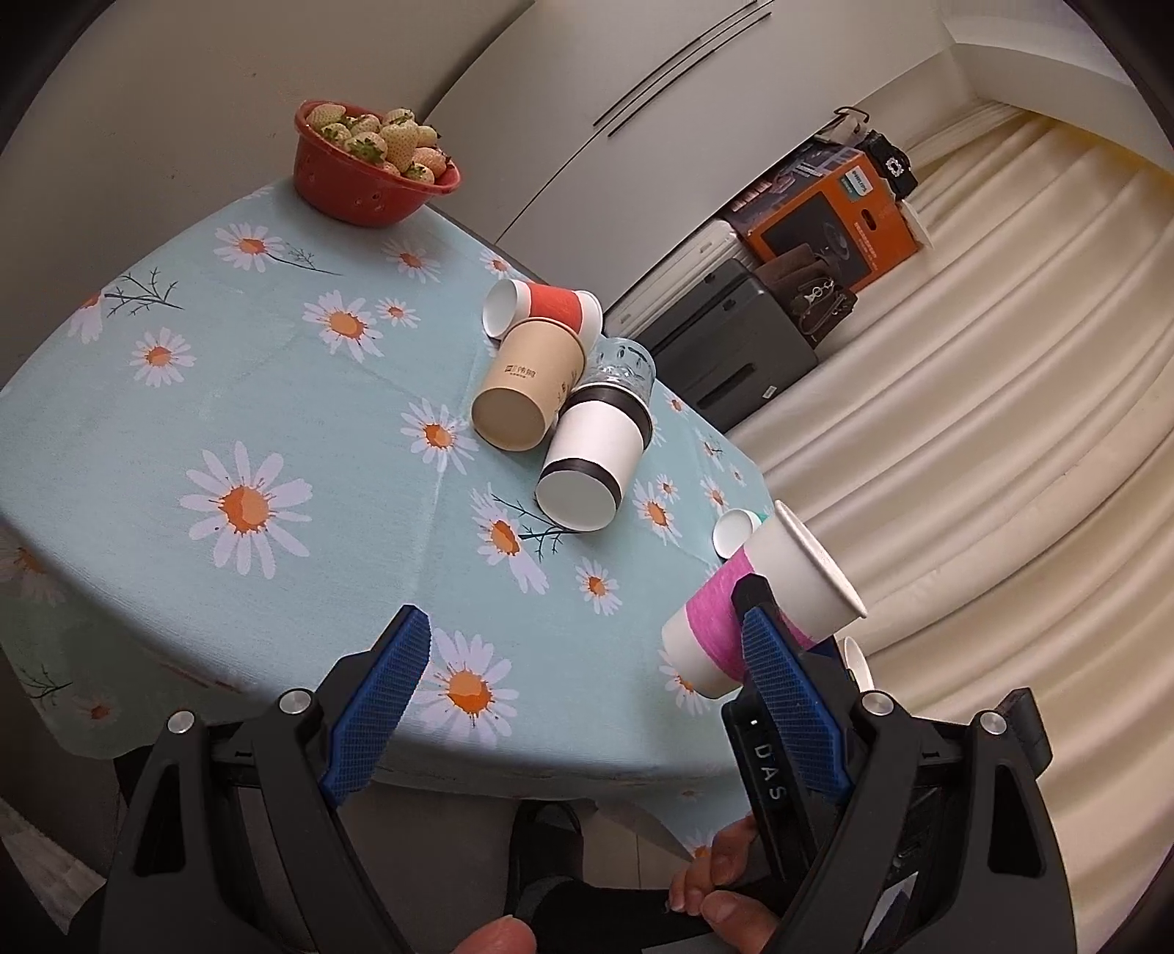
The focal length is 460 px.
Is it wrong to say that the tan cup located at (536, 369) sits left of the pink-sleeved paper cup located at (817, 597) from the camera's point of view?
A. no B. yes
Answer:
A
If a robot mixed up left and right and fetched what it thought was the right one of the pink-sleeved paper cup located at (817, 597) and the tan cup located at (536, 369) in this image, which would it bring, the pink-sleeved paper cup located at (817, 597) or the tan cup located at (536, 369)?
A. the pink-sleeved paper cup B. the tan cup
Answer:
B
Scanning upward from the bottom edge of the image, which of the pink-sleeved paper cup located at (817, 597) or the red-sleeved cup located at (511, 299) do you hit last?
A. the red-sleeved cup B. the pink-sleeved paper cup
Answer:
A
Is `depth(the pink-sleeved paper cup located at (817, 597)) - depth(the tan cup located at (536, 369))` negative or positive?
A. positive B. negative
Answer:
B
